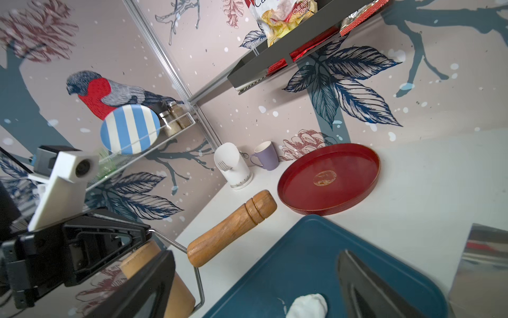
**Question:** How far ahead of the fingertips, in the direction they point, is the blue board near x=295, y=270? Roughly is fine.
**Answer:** I'd say 16 cm.

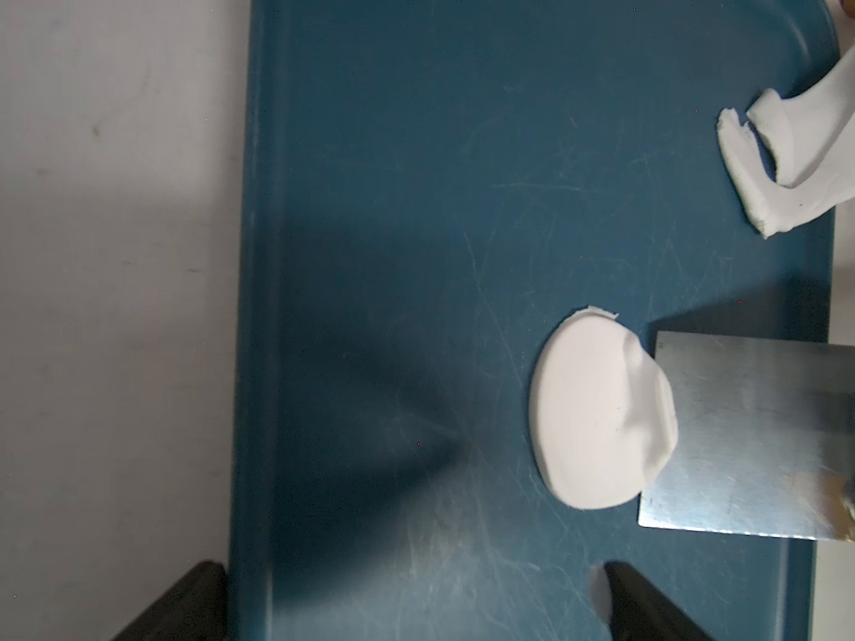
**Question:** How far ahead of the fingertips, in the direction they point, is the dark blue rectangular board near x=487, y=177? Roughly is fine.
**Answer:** I'd say 7 cm.

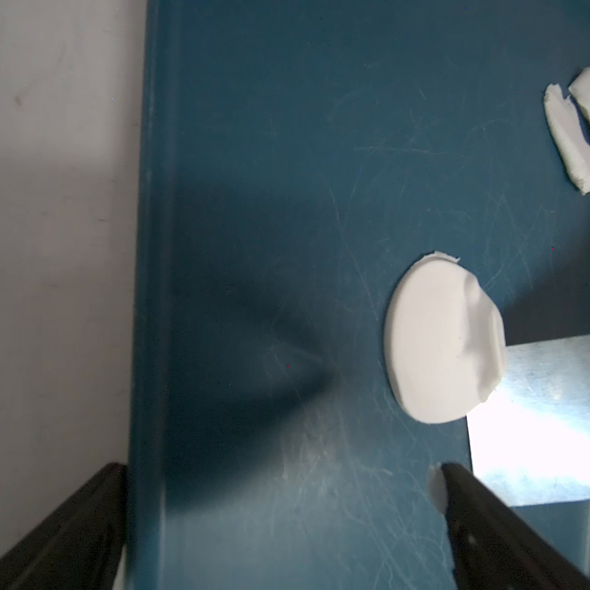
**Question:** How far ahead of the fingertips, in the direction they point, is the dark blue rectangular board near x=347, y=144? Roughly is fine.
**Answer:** I'd say 7 cm.

